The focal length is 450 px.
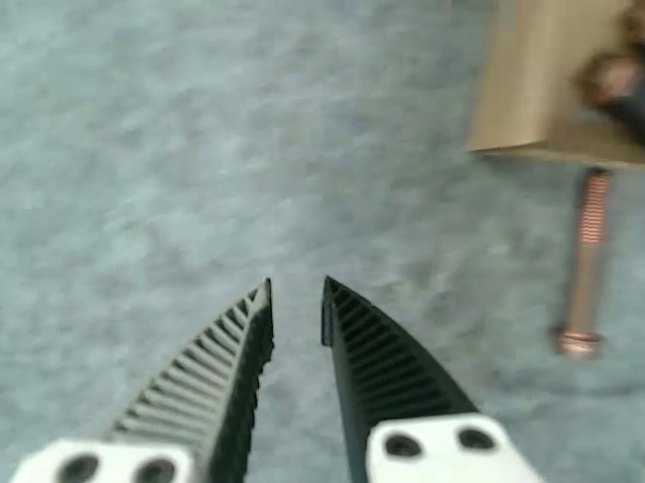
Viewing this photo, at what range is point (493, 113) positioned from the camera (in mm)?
160

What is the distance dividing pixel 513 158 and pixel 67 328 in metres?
0.185

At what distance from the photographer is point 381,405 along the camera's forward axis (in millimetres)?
86

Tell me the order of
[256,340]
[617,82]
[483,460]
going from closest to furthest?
1. [483,460]
2. [256,340]
3. [617,82]

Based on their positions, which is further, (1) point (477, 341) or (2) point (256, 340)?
(1) point (477, 341)

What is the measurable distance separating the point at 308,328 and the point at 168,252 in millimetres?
61

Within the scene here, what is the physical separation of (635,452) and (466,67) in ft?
0.575

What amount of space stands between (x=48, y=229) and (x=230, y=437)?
130mm

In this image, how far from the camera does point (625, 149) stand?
0.543 ft

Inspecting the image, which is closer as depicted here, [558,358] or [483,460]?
[483,460]

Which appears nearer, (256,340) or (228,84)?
(256,340)

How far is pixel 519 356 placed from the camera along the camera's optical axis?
7.18 inches

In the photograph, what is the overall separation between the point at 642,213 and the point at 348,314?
0.434 ft

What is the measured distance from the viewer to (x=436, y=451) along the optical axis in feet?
0.237

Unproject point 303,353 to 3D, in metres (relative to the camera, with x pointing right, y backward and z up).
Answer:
(-0.007, -0.179, -0.043)

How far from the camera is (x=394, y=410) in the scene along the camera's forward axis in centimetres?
8.5

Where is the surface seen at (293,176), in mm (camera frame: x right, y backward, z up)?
(-10, -169, 26)

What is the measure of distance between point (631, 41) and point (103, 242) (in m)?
0.207

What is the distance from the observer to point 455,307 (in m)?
0.176

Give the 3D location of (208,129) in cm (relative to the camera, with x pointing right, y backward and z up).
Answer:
(-4.1, -16.6, 4.2)

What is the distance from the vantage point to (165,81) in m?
0.163

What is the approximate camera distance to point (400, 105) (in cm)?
16.4

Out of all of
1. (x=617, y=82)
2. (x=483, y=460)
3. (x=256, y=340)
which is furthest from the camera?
(x=617, y=82)
